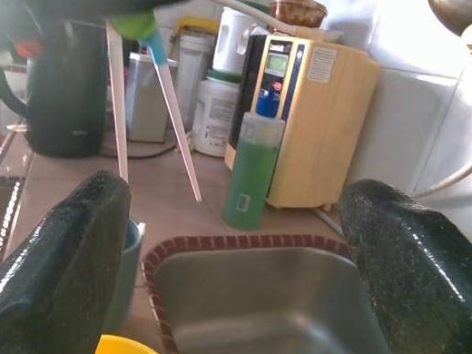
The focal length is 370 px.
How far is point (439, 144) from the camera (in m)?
0.527
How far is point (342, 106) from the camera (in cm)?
59.0
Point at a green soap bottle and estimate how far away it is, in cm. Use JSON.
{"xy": [262, 129], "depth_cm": 51.1}
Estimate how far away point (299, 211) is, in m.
0.651
